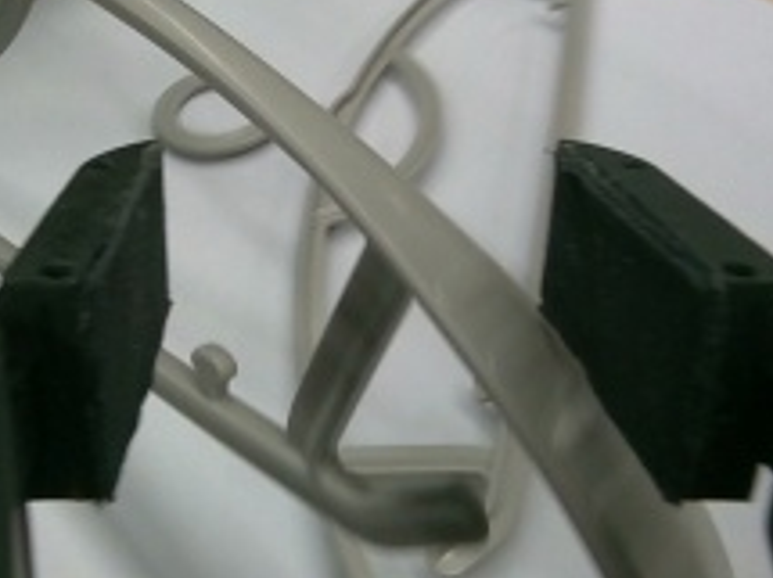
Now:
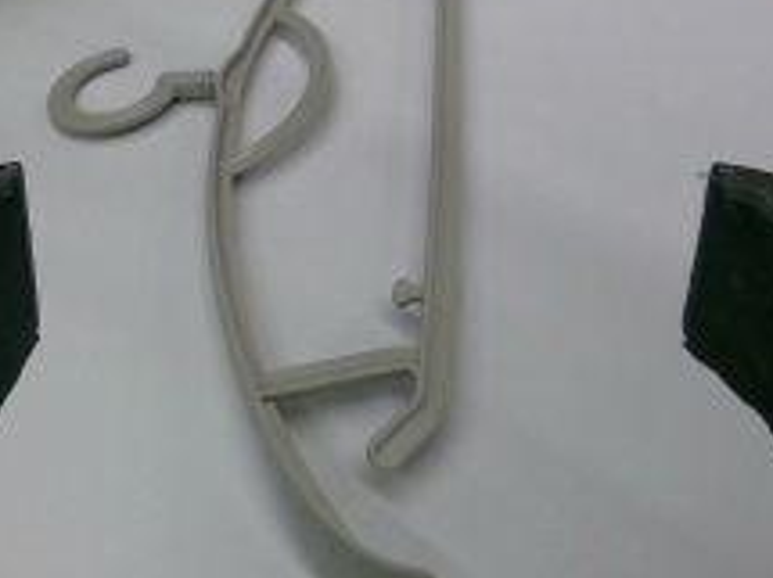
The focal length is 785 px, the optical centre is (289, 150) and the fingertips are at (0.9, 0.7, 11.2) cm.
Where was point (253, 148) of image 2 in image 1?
[352, 197]
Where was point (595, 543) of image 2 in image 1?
out of view
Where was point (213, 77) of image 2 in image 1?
[321, 113]
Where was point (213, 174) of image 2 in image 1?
[308, 218]
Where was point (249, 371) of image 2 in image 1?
[321, 446]
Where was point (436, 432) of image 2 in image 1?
[501, 544]
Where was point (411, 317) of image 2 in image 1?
[491, 414]
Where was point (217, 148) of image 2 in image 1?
[315, 191]
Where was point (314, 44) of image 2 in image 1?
[426, 93]
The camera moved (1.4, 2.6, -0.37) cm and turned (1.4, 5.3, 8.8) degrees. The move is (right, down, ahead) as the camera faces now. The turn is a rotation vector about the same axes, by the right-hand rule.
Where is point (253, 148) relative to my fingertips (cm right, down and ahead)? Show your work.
In image 1: (352, 197)
Lens distortion: small
Without the rotation = (352, 197) rotated by (-1.4, -5.3, -8.8) degrees = (287, 211)
Parallax in y = 211 - 148 = 63 px
Pixels from centre = 211 - 150 = 61 px
Depth = (focal length × move down - pixels from centre × move ahead) / parallax = (785 × 2.6 - 61 × (-0.37)) / 63 = (2041 - (-22.57)) / 63 = 2063.57 / 63 = 32.8 cm
Right of the camera = (x - centre x) × depth / focal length = (253 - 289) × 32.8 / 785 = -1.5 cm
Down from the camera = (y - centre y) × depth / focal length = (148 - 150) × 32.8 / 785 = -0.1 cm
From the fingertips = (right, down, depth) - fingertips = (-1.5, -0.1, 32.8) - (0.9, 0.7, 11.2) = (-2.4, -0.8, 21.6) cm
Between the fingers? no
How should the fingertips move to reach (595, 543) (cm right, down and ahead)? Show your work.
In image 1: out of view, so can't triangulate
Depth by eye ≈ 20.0 cm
Right of the camera ≈ 7.9 cm
Down from the camera ≈ 10.2 cm
From the fingertips = (right, down, depth) - fingertips = (7.9, 10.2, 20.0) - (0.9, 0.7, 11.2) = (7.0, 9.5, 8.8) cm
Between the fingers? no
